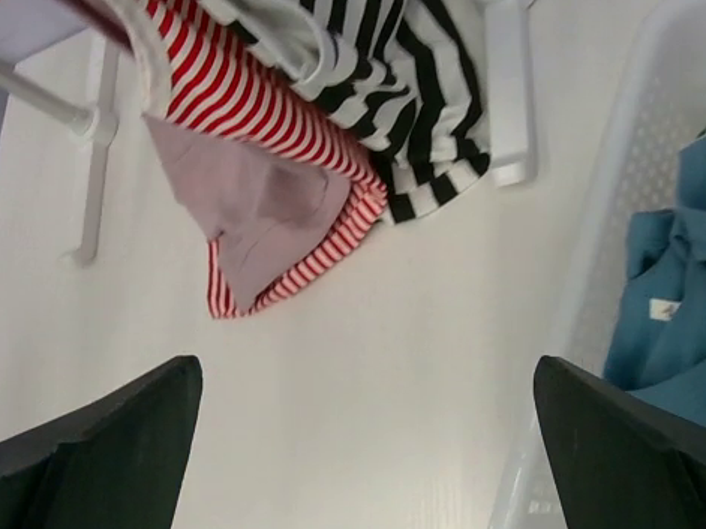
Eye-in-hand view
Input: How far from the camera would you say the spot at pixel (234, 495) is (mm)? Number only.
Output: 498
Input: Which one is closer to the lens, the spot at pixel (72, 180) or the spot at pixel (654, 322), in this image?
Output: spot at pixel (654, 322)
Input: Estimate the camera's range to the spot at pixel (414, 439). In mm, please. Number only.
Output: 429
